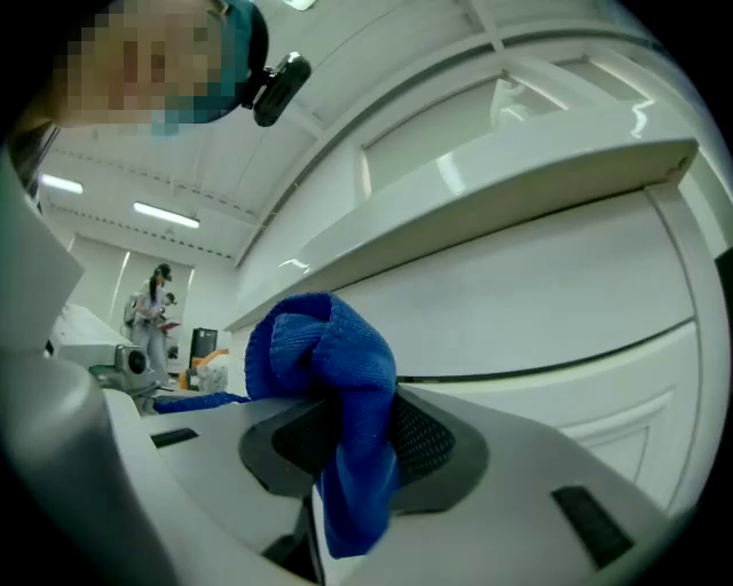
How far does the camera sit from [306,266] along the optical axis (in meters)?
0.177

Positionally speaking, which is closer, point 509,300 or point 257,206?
point 509,300

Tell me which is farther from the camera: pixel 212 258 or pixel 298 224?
pixel 212 258

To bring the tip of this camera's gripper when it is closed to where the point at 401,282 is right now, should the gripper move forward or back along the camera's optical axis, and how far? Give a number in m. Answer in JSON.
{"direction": "forward", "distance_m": 0.039}

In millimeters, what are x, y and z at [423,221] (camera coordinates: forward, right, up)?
(101, 35, 49)

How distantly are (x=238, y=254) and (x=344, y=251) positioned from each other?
451.4cm

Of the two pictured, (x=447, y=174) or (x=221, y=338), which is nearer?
(x=447, y=174)

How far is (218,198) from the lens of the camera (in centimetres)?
206.8

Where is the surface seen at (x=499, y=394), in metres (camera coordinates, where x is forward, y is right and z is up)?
(0.082, 0.080, -0.058)

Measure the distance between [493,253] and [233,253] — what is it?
475.1 cm

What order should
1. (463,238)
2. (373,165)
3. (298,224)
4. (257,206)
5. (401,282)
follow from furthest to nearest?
(257,206)
(298,224)
(373,165)
(401,282)
(463,238)

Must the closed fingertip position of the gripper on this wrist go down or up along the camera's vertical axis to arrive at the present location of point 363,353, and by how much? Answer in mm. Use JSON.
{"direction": "up", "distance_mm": 24}

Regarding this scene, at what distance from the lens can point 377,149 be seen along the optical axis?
1.365m

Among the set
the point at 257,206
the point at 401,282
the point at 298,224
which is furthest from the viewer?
the point at 257,206

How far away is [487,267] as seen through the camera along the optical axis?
0.340ft

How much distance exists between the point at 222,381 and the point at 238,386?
1.759 feet

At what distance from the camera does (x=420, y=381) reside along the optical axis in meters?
0.117

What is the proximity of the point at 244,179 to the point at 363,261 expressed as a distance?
3.029 m

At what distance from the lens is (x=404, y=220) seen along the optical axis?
0.347ft

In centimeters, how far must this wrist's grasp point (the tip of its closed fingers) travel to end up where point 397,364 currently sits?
4.0

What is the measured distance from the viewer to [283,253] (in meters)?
1.665

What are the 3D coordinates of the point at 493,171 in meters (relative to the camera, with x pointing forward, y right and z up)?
(0.072, 0.071, 0.072)

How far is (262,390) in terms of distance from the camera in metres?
0.093

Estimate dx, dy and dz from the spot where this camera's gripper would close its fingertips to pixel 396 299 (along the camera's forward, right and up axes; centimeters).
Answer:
(3.9, 3.2, 5.3)

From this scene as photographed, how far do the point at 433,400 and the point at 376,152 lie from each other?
1.934 metres

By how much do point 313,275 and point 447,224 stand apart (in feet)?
0.422

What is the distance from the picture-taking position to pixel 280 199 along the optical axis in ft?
7.222
